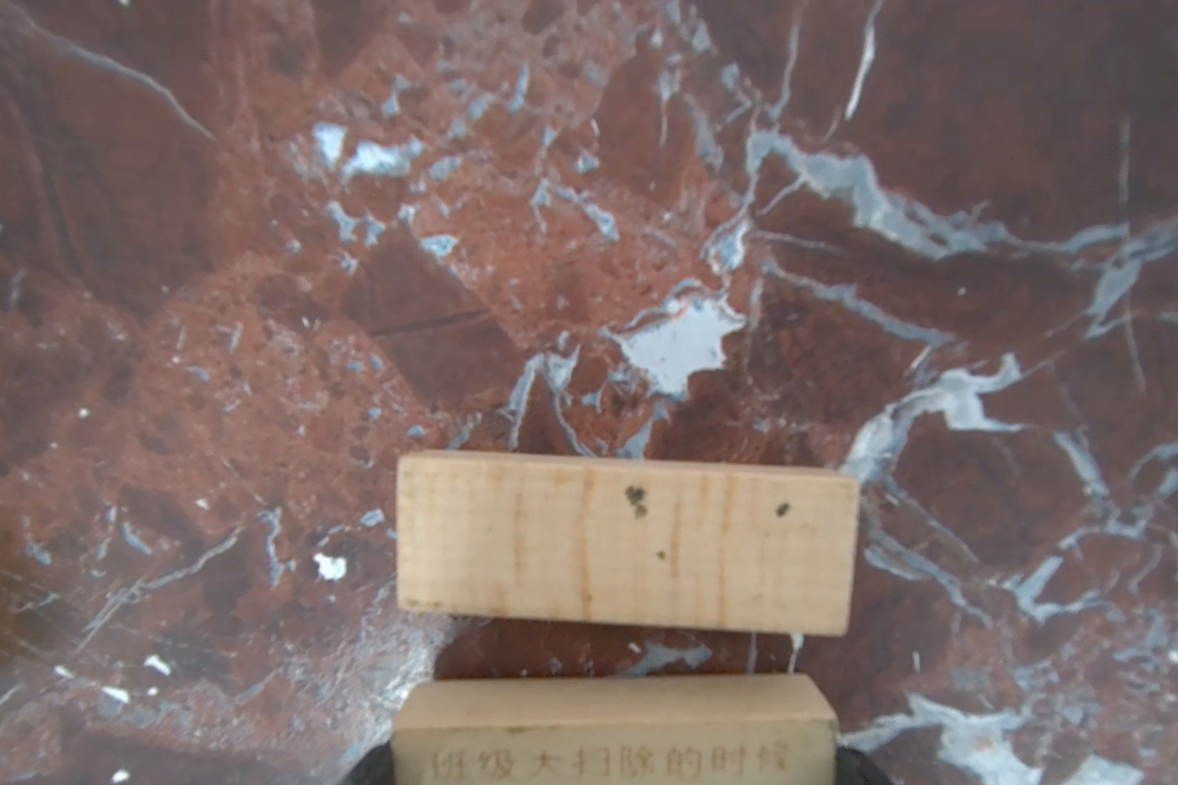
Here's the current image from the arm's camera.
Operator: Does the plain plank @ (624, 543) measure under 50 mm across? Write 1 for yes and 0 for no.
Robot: 1
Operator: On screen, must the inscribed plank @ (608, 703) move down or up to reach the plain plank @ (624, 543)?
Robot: up
